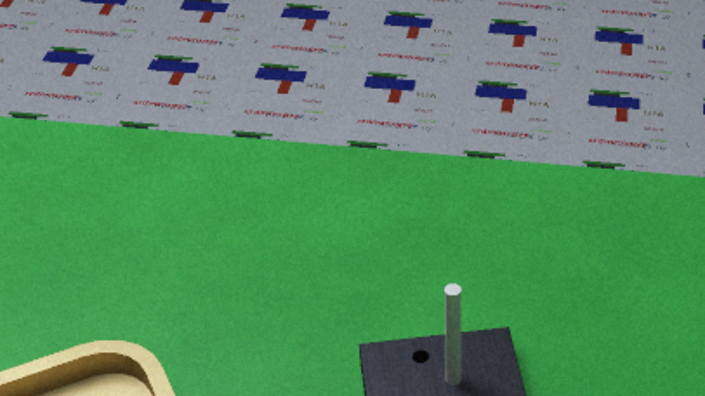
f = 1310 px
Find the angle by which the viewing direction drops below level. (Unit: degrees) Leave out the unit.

41

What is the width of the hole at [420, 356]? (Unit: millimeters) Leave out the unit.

8

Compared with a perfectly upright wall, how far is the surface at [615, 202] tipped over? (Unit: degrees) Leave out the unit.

90

